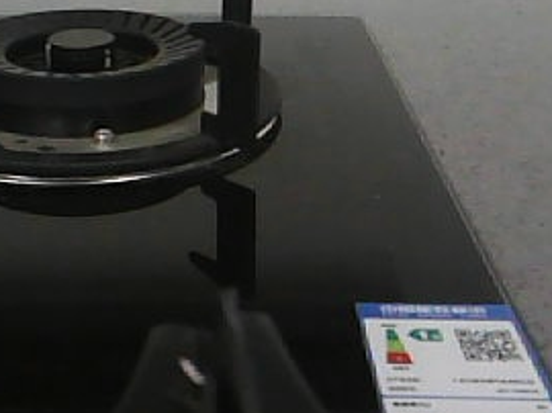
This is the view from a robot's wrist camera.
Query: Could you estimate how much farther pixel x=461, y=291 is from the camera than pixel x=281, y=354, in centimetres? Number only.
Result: 21.4
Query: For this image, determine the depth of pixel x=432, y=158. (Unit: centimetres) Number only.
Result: 41.9
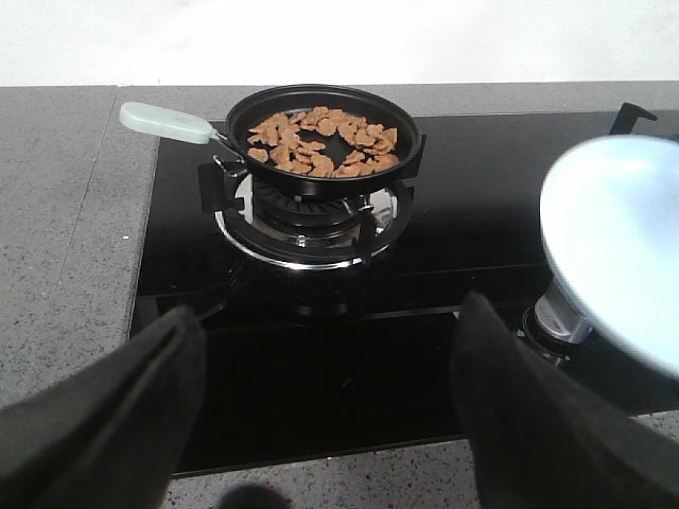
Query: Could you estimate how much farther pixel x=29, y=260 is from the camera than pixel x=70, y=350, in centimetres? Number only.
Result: 6.1
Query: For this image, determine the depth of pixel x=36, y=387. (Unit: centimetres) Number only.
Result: 33.8
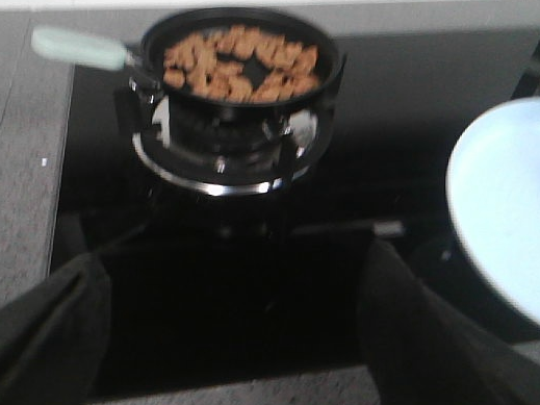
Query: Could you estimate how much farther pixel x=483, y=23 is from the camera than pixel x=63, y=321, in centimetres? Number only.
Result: 58.6
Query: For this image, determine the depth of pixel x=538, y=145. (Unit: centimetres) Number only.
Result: 38.0
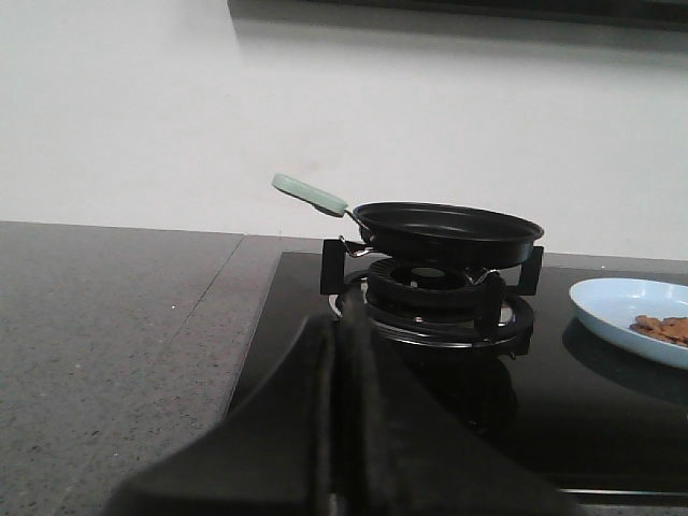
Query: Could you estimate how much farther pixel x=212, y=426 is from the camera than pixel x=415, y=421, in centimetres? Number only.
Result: 22.8
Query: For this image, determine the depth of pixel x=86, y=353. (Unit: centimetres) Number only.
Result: 37.5
